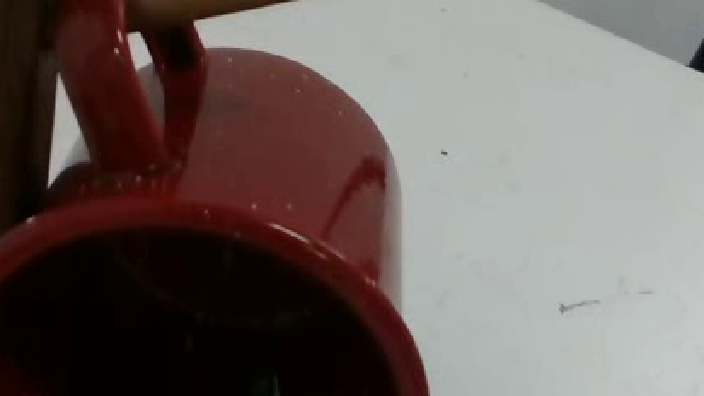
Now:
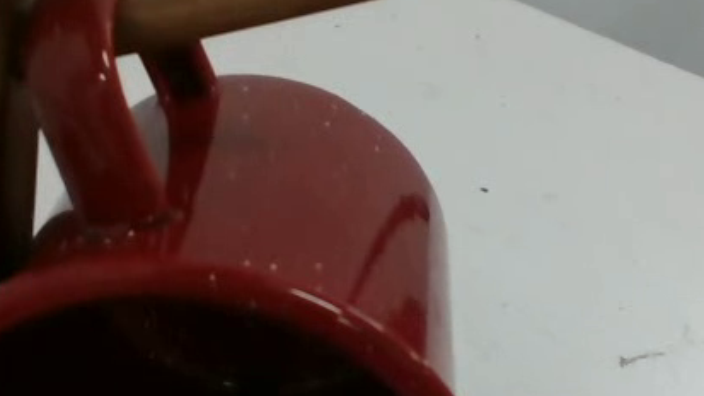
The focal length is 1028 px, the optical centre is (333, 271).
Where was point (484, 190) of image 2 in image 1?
[445, 153]
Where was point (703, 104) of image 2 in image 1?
[650, 78]
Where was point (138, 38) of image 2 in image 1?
[144, 19]
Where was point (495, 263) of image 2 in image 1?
[452, 221]
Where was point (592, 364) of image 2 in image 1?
[535, 311]
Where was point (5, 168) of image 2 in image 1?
[32, 125]
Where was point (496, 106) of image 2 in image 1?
[458, 77]
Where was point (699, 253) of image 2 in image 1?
[638, 214]
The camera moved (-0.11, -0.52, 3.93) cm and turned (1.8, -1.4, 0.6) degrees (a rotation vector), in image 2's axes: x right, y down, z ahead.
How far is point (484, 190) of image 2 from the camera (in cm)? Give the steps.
In image 1: (445, 153)
Lens distortion: small
With the camera's turn undone = (445, 153) rotated by (-1.8, 1.4, -0.6) degrees = (469, 184)
Disparity in x = 469 - 484 = -15 px
Pixels from centre = 469 - 333 = 136 px
Depth = (focal length · move right - pixels from centre · move ahead) / disparity = (1028 · (-0.11) - 136 · 3.93) / (-15) = (-113.08 - 534.48) / (-15) = -647.56 / (-15) = 43.2 cm
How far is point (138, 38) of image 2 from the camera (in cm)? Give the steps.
In image 1: (144, 19)
Lens distortion: small
With the camera's turn undone = (144, 19) rotated by (-1.8, 1.4, -0.6) degrees = (169, 56)
Disparity in x = 169 - 138 = 31 px
Pixels from centre = 169 - 333 = -164 px
Depth = (focal length · move right - pixels from centre · move ahead) / disparity = (1028 · (-0.11) - (-164) · 3.93) / 31 = (-113.08 - (-644.52)) / 31 = 531.44 / 31 = 17.1 cm
